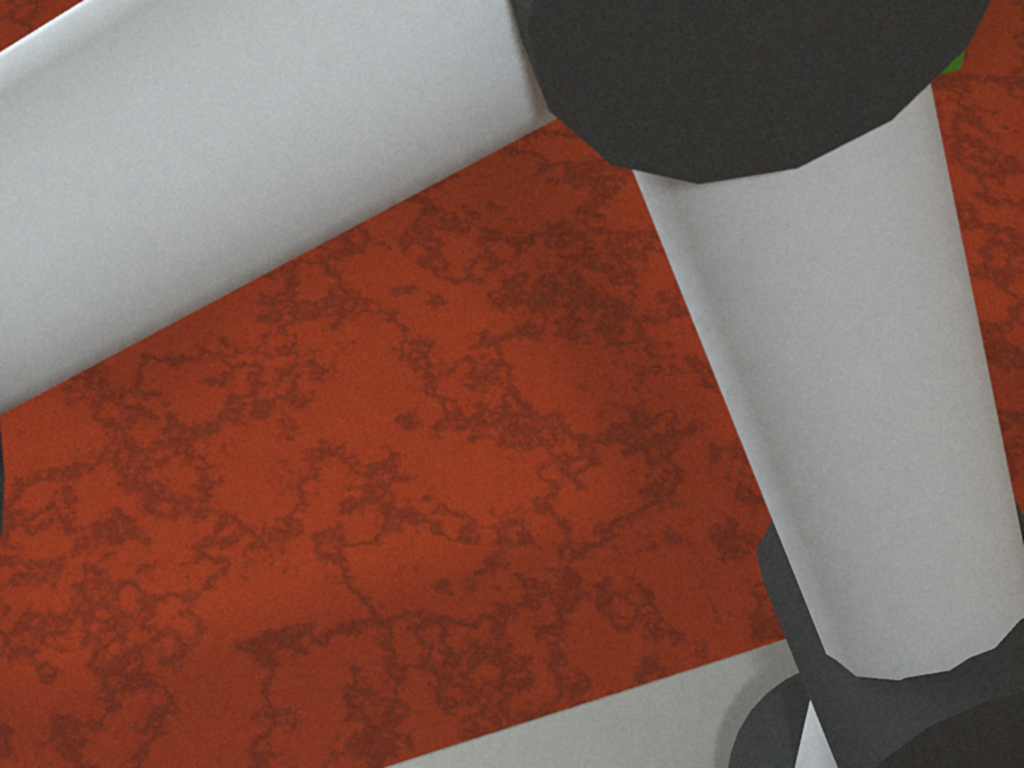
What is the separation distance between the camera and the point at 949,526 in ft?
1.710

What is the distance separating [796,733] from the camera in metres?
0.730

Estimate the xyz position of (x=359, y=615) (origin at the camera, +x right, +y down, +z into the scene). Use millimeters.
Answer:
(-128, 195, 1559)

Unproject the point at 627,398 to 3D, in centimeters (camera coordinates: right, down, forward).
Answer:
(10.7, 1.3, 171.7)

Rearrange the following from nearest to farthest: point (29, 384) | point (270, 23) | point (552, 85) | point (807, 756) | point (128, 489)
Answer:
point (552, 85) < point (270, 23) < point (29, 384) < point (807, 756) < point (128, 489)

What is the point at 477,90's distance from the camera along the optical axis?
1.208 ft

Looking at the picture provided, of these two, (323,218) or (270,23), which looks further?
(323,218)

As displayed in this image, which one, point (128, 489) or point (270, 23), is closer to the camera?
point (270, 23)

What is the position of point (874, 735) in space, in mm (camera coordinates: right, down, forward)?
(115, 111, 588)

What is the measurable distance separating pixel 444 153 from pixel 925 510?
19.8 cm

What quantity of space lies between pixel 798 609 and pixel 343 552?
1002 millimetres

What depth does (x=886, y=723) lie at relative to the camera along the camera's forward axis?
0.586 meters

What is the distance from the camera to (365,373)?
5.701 feet

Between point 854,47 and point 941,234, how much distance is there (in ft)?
0.326

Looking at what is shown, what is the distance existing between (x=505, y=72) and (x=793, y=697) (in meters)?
0.435

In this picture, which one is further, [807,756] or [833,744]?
[807,756]

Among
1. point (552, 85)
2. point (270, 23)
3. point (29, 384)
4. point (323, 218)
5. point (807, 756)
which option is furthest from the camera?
point (807, 756)

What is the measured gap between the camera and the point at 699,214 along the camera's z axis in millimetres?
417

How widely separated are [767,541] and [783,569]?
0.015m

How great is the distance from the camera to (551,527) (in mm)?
1620

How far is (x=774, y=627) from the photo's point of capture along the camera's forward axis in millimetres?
1551

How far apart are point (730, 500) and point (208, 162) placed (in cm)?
129.4

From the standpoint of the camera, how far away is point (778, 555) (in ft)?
2.120
